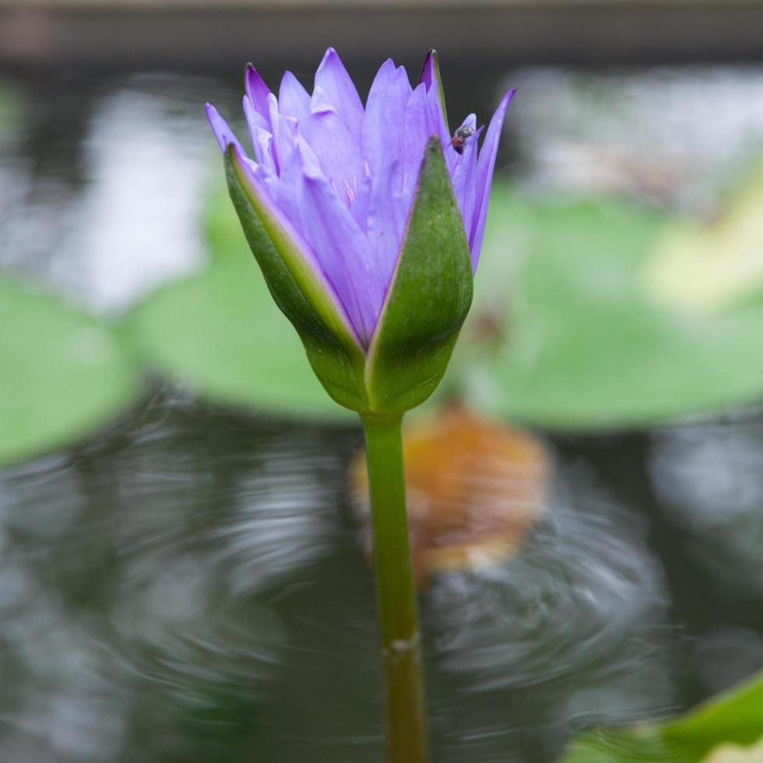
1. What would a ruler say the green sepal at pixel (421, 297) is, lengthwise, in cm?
I'd guess 5.4 centimeters.
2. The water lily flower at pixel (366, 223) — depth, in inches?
Depth: 12.5 inches.
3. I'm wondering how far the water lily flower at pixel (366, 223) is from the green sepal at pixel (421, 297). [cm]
Estimated: 1.8 centimeters.
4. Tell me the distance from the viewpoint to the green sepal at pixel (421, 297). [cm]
It's roughly 31.6 centimeters from the lens.
